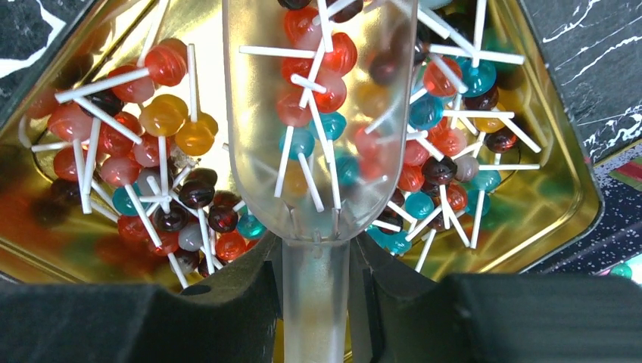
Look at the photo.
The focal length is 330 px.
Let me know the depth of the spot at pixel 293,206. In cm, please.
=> It's 11.6 cm away.
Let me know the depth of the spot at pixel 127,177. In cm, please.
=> It's 13.4 cm away.
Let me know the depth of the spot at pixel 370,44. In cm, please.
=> It's 11.3 cm away.
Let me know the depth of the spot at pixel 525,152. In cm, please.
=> It's 15.3 cm away.
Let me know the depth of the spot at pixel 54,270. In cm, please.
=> It's 11.8 cm away.
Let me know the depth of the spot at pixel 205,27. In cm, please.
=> It's 12.1 cm away.
